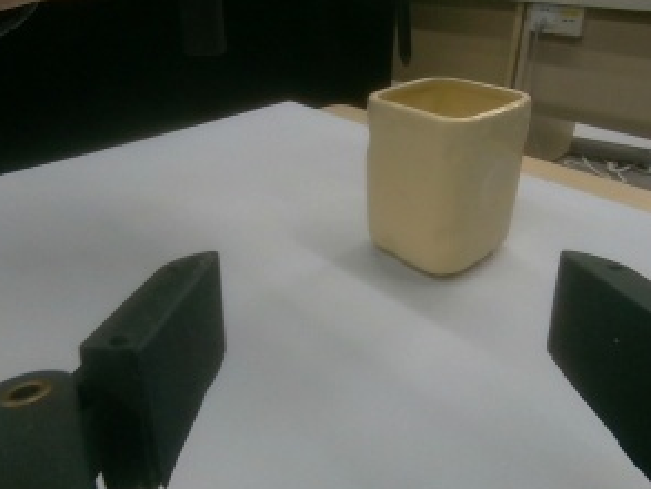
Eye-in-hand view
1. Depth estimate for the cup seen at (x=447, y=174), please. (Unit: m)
0.283 m
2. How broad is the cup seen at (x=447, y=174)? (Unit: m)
0.099 m
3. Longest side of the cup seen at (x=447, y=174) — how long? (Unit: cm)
14.3 cm
